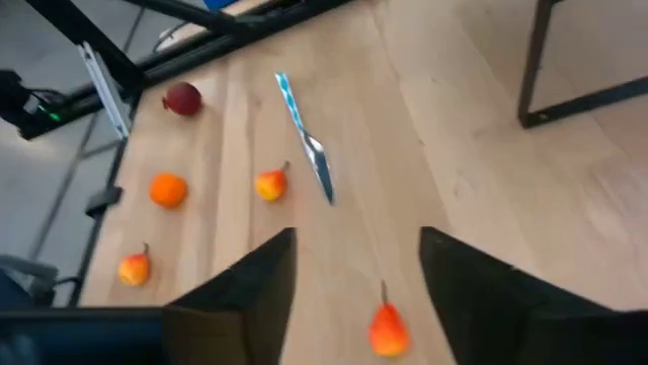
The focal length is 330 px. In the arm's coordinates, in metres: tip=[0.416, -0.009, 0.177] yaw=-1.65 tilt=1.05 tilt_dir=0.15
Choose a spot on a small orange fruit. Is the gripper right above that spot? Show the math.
Small orange fruit: pixel (387, 326)
Where the gripper would land: (425, 341)
Offset right in the picture ≈ -0.023 m
Offset up in the picture ≈ 0.007 m
Picture right, in the arm's axes = (cos(yaw), sin(yaw)) = (cos(-1.65), sin(-1.65)) = (-0.079, -0.997)
Picture up, in the arm's axes = (-sin(yaw), cos(yaw)) = (0.997, -0.079)
Move = offset right · picture right + offset up · picture up = -0.023 · (-0.079, -0.997) + 0.007 · (0.997, -0.079) = (0.009, 0.022) m
Goal = tip + move = (0.416, -0.009) + (0.009, 0.022) = (0.425, 0.013) m
Length of the move = √(0.009² + 0.022²) = 0.024 m
Lined up (within 0.02 m)? 0.024 ≥ 0.02, so no
